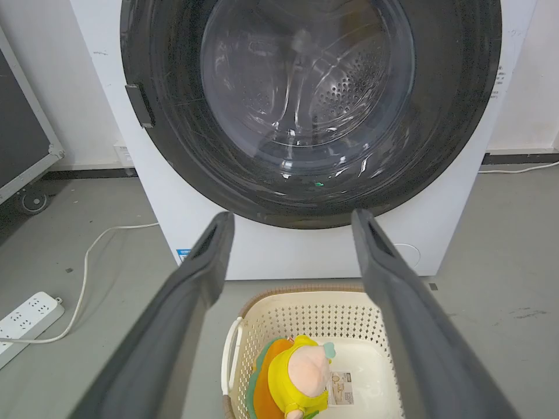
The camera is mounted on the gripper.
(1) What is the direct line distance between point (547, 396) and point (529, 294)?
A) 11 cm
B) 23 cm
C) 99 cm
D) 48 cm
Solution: B
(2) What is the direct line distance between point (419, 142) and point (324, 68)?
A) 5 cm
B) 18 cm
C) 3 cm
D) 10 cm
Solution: B
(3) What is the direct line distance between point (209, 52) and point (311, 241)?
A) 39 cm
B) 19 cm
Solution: A
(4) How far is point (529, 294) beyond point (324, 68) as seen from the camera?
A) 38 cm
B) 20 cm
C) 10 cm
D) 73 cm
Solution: B
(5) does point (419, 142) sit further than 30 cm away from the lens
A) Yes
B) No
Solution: A
